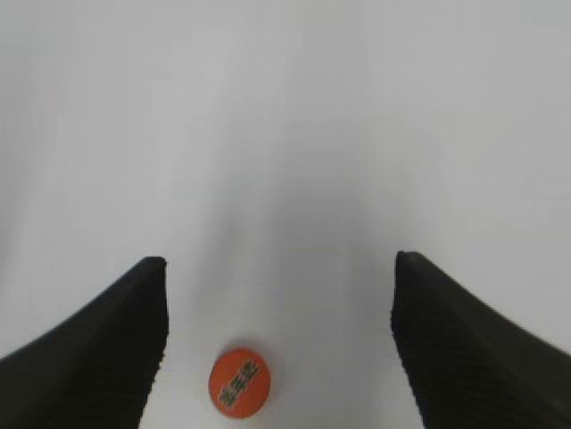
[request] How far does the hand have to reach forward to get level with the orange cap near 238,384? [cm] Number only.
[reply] 5
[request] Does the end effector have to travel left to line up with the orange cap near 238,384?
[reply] yes
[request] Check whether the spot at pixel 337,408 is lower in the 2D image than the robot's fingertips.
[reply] yes
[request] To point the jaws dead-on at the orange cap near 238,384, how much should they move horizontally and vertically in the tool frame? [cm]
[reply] 2 left and 9 down
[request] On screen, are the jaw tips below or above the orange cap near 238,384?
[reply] above
